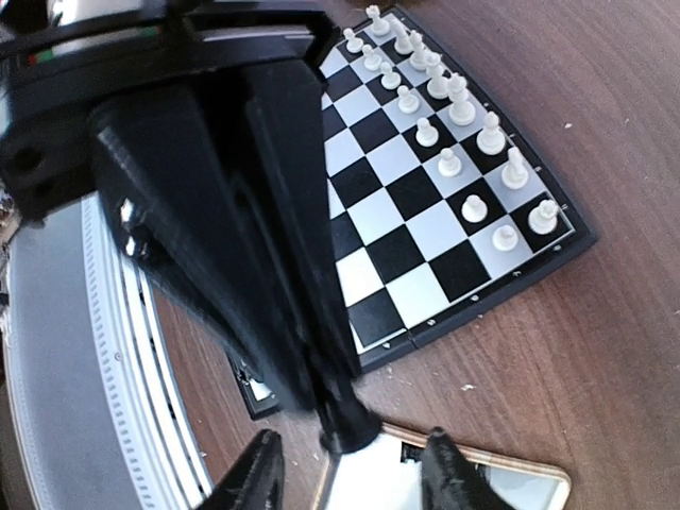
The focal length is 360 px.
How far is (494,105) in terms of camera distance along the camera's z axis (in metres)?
0.24

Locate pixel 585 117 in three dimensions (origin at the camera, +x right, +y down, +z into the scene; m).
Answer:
(0.186, -0.104, 0.223)

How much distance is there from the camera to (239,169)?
77 millimetres

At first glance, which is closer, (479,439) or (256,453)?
(256,453)

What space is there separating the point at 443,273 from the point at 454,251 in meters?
0.02

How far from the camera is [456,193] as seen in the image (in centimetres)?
23.4

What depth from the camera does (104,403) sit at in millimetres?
344

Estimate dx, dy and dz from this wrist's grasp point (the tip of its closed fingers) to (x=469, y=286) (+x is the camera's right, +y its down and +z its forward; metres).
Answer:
(0.077, -0.033, 0.127)

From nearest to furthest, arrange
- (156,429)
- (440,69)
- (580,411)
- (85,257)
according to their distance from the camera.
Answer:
(580,411) < (440,69) < (156,429) < (85,257)

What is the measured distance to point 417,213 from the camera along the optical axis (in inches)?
9.51

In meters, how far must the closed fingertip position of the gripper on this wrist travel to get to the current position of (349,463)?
0.17

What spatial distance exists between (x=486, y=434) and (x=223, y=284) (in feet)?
0.71

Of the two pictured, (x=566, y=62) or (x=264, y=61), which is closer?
(x=264, y=61)

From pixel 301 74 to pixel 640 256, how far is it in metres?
0.25

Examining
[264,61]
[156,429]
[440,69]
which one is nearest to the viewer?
[264,61]

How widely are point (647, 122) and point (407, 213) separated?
213 mm

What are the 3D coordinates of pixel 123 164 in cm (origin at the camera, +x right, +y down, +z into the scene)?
(-3.8, -1.5, 5.2)

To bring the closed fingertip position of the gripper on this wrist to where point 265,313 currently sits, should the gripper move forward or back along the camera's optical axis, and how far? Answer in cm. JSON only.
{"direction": "back", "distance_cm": 2.3}

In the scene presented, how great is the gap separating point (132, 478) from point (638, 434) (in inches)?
19.04

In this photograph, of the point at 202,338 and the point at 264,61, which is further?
the point at 202,338

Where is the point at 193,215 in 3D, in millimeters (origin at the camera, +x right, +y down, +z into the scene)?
(-27, -7, 60)

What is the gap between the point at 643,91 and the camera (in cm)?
20.6

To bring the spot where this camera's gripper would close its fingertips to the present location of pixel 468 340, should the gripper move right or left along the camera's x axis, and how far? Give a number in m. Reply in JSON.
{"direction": "right", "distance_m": 0.080}

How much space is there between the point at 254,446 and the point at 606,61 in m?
0.35

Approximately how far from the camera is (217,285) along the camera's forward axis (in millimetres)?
64

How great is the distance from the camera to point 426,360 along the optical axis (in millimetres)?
234

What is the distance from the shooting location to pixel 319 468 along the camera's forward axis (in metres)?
0.24
